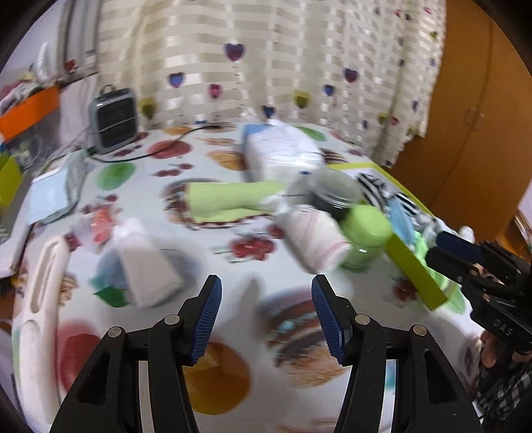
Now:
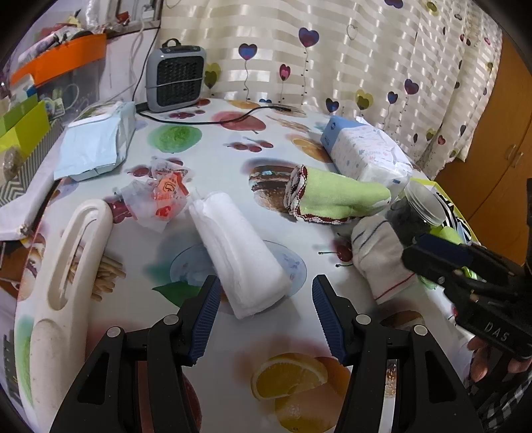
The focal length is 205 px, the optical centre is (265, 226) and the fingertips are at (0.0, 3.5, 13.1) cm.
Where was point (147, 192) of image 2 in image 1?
[88, 225]
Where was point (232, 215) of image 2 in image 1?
[138, 233]
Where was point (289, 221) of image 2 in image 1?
[190, 230]
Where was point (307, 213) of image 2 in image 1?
[203, 221]
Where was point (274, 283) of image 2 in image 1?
[161, 280]
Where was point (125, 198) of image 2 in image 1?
[76, 232]
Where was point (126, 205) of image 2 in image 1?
[77, 237]
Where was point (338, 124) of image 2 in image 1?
[249, 131]
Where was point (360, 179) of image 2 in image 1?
[260, 179]
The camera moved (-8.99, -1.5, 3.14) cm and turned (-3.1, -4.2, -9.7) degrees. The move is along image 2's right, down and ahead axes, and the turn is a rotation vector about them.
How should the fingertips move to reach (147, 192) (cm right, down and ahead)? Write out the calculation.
Same point in image 1: (88, 225)
Lens distortion: too large to triangulate
Depth by eye ≈ 16.3 cm
Right of the camera ≈ -10.7 cm
Down from the camera ≈ -3.0 cm
Offset = (right, down, depth) - fingertips = (-10.7, -3.0, 16.3) - (0.0, 3.5, 13.1) = (-10.7, -6.5, 3.2) cm
Between the fingers? no
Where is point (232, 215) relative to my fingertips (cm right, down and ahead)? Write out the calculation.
Same point in image 1: (138, 233)
Lens distortion: too large to triangulate
Depth by eye ≈ 16.0 cm
Right of the camera = (x - centre x) * depth / focal length = (232 - 265) * 16.0 / 205 = -2.6 cm
Down from the camera = (y - centre y) * depth / focal length = (215 - 226) * 16.0 / 205 = -0.9 cm
Offset = (right, down, depth) - fingertips = (-2.6, -0.9, 16.0) - (0.0, 3.5, 13.1) = (-2.6, -4.4, 2.9) cm
Between the fingers? no
